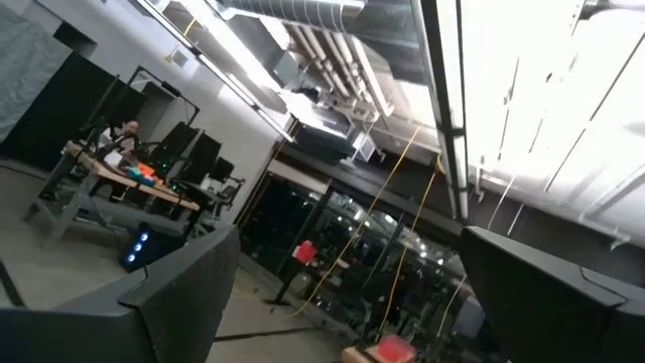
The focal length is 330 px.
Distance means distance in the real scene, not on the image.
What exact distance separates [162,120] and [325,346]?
3874mm

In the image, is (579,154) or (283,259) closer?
(579,154)

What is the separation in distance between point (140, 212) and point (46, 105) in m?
2.34

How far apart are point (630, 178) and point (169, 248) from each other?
168.92 inches

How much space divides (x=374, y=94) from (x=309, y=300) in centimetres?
320.8

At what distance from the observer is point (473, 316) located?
9.836 feet

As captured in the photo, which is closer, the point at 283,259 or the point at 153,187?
the point at 153,187

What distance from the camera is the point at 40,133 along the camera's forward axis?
14.059 ft

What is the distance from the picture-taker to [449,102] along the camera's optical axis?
1.75 meters

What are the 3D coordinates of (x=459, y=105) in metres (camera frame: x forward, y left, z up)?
(1.770, -0.732, 0.432)

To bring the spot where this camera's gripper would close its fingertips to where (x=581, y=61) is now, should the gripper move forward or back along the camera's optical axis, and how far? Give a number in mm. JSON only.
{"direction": "forward", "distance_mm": 1723}

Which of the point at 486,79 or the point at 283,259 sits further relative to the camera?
the point at 283,259

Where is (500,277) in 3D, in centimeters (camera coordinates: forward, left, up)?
(8.7, -4.7, -2.5)

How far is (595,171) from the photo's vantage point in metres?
2.71

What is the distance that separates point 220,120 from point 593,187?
4840 mm

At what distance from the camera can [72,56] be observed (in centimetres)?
428.1

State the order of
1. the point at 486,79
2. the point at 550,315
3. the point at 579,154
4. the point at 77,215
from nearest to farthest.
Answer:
the point at 550,315 → the point at 486,79 → the point at 579,154 → the point at 77,215

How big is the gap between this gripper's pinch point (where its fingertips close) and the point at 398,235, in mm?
4753

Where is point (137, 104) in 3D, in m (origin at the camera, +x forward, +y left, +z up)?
(4.554, 2.629, 1.129)

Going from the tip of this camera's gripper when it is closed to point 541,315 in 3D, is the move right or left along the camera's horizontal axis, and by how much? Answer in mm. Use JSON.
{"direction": "right", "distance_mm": 39}

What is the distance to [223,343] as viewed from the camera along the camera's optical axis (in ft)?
9.81

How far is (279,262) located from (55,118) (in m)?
3.75

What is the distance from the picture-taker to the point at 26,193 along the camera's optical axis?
145.84 inches

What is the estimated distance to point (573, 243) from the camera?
12.244 ft

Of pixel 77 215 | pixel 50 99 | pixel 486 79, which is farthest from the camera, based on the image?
pixel 50 99

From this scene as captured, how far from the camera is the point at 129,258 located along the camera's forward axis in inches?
131.17

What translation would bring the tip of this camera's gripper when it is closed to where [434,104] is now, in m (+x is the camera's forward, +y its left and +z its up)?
(1.734, -0.614, 0.474)
